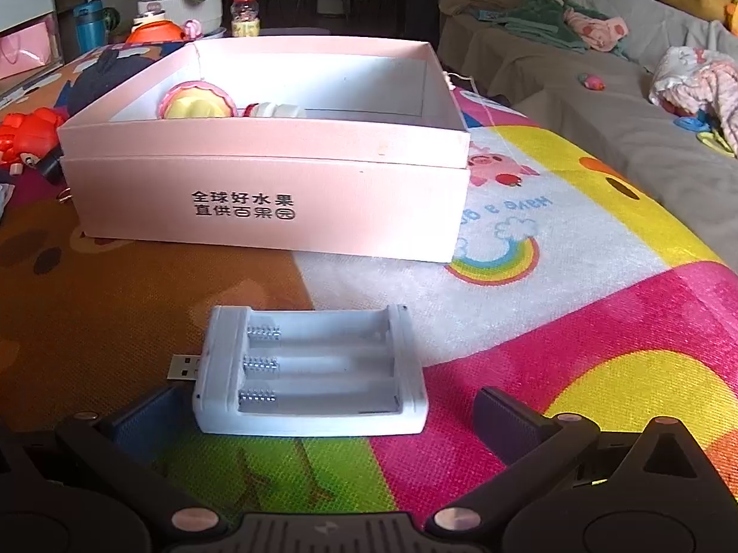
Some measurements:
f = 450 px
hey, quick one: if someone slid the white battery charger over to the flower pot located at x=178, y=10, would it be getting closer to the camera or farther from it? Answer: farther
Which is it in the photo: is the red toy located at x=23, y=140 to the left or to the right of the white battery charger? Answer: left
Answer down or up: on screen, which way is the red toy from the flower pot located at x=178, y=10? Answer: down
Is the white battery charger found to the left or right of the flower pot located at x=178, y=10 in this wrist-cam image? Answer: right
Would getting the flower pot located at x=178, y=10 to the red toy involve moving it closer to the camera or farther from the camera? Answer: closer
